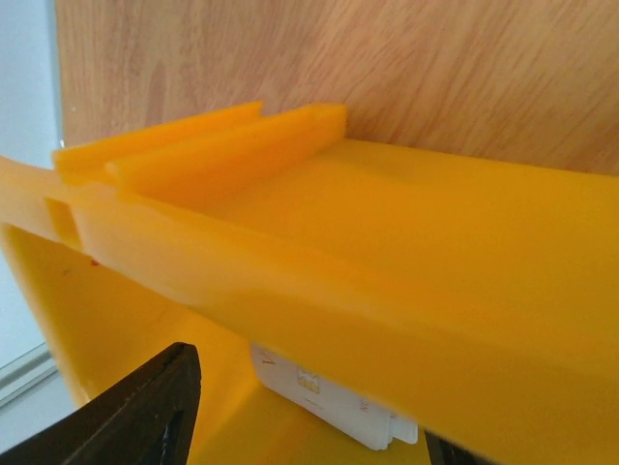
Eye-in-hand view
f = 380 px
- the yellow bin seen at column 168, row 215 vert. offset from the gripper axis, wrist cam: up by 5.3 cm
- the yellow bin lateral offset relative to the gripper: left by 1.8 cm
- distance camera to the yellow bin: 4.8 cm
